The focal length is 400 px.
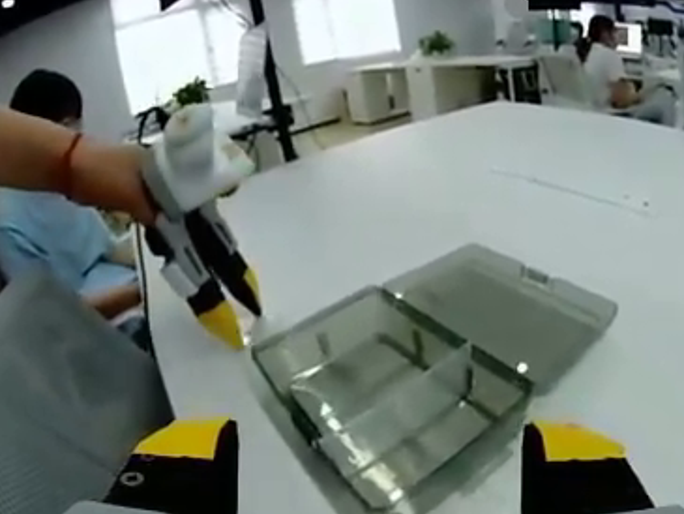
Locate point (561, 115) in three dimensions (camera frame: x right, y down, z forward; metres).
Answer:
(0.613, -0.403, 0.946)

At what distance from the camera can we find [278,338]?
0.28 metres

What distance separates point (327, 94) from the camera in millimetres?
5108

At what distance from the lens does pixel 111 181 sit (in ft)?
0.91

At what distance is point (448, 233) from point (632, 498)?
0.43 metres

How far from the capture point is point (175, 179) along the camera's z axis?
10.79 inches

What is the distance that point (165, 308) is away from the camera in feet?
1.45

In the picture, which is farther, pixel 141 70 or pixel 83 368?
pixel 141 70

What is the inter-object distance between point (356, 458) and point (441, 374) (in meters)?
0.07

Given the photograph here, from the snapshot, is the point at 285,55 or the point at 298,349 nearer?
the point at 298,349

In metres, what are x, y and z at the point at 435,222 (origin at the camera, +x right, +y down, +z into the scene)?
(0.121, -0.045, 0.502)

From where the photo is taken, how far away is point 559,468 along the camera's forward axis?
0.226 feet

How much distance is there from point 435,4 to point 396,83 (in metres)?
2.07

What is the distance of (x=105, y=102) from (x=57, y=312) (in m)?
4.89

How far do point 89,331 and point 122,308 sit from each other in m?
0.57

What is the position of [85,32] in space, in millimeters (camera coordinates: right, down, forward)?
(-3229, -2675, 3526)

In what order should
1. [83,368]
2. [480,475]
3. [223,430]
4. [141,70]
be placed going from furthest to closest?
[141,70] > [83,368] > [480,475] > [223,430]

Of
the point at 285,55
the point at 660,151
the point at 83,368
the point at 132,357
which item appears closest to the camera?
the point at 83,368

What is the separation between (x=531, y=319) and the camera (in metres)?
0.27

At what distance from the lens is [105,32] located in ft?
11.99

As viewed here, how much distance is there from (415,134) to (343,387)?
0.80m

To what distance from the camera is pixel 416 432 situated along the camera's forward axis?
0.24 metres

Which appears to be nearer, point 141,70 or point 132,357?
point 132,357
